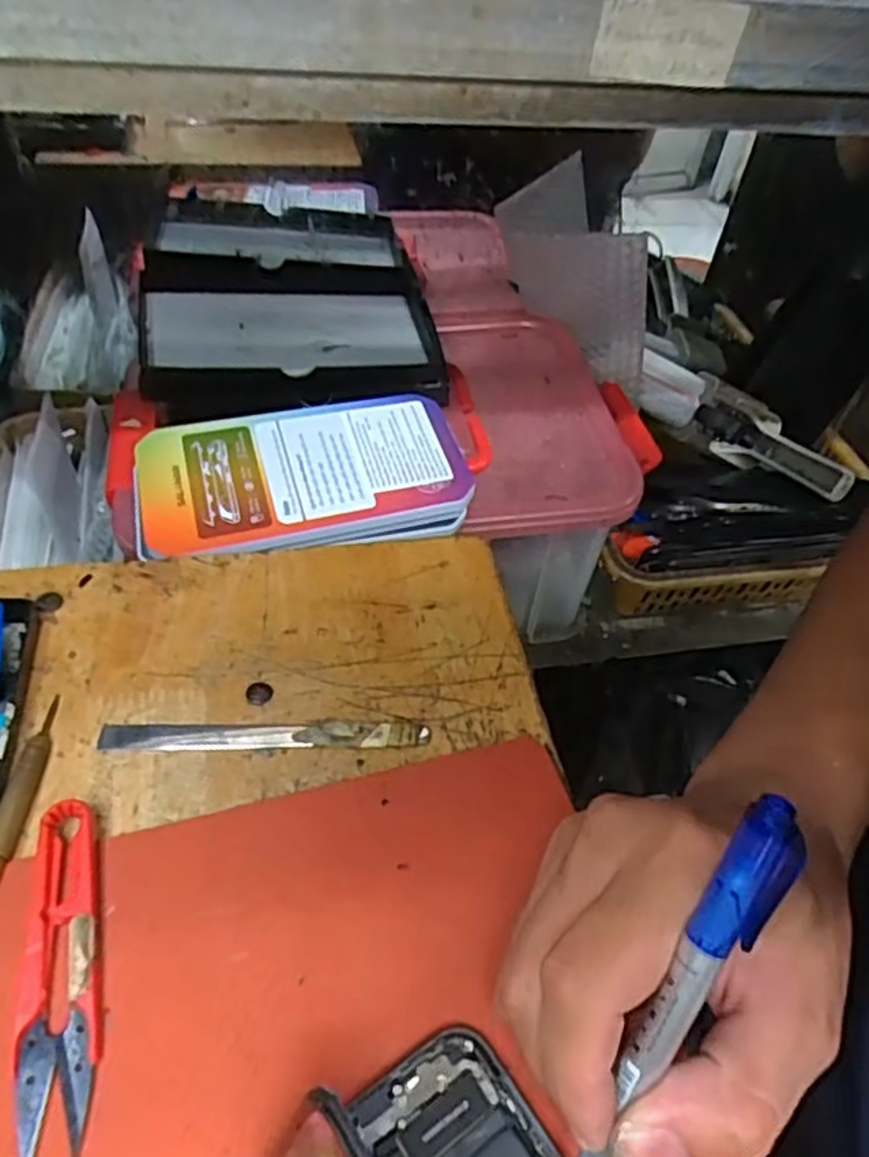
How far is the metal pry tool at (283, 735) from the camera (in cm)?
31.1
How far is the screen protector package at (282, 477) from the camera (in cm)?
43.2
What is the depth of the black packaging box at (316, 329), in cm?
50.5
